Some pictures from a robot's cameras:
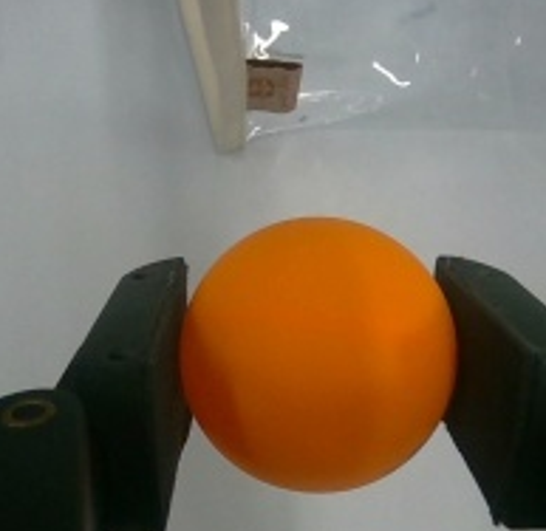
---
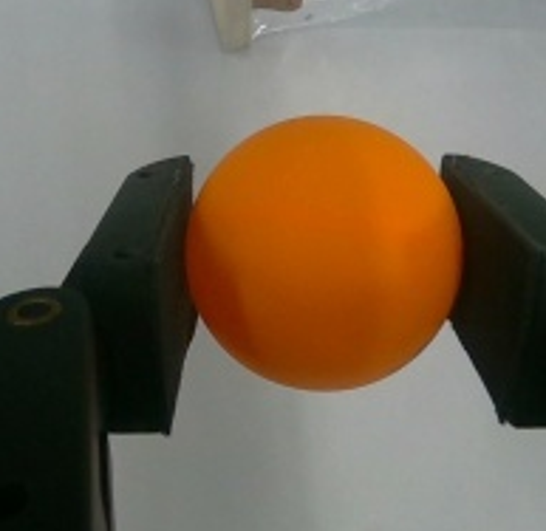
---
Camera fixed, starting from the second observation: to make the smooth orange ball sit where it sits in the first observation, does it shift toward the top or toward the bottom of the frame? toward the bottom
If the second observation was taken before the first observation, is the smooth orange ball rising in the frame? no
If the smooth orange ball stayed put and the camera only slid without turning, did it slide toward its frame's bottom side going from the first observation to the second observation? yes
